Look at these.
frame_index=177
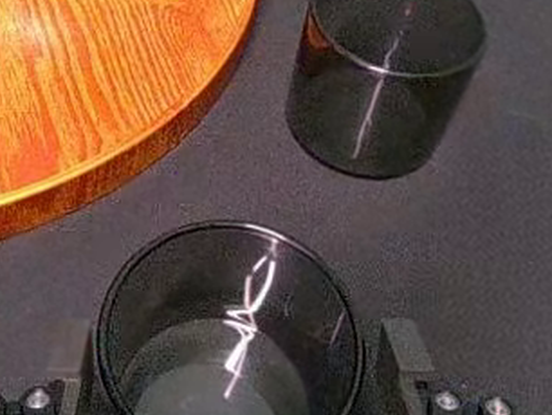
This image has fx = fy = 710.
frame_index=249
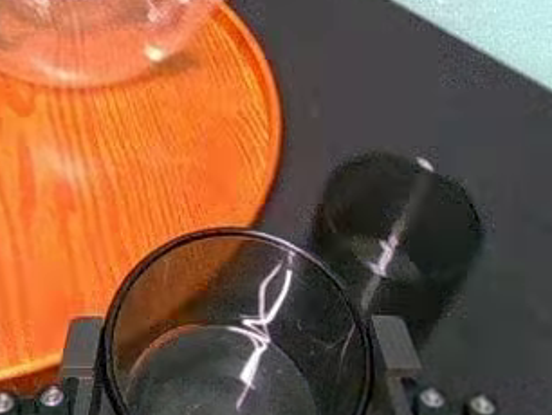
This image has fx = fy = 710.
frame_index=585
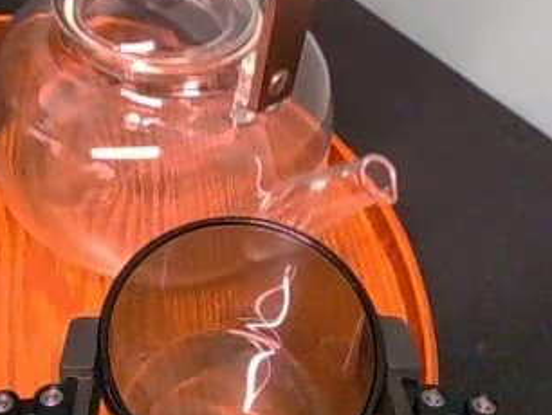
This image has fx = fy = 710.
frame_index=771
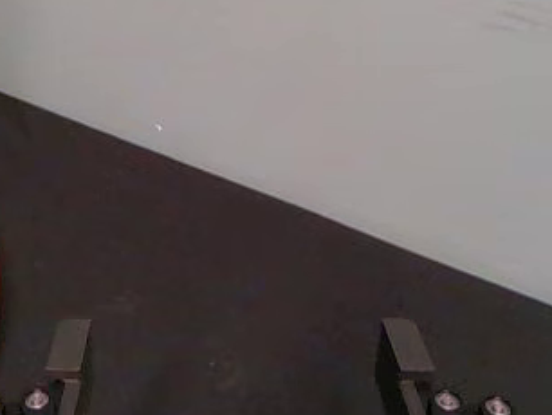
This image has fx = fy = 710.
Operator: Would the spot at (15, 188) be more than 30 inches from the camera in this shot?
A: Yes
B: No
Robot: B
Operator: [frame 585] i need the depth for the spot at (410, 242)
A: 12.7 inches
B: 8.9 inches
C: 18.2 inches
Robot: A
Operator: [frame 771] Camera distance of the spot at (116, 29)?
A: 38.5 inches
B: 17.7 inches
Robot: B
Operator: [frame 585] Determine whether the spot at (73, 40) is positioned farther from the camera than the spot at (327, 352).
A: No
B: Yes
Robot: B
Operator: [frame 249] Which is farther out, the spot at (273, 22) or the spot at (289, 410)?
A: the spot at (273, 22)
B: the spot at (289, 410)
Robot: A
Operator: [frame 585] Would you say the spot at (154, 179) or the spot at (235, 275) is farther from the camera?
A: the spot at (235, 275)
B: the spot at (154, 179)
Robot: B
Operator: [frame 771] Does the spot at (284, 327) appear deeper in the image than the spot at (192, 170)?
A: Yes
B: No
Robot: B
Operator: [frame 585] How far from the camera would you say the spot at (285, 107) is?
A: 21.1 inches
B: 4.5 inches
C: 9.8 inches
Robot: C
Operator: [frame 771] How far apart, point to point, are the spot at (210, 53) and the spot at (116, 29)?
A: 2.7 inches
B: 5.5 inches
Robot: A
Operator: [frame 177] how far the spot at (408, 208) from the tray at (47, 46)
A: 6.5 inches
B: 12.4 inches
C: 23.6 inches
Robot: A
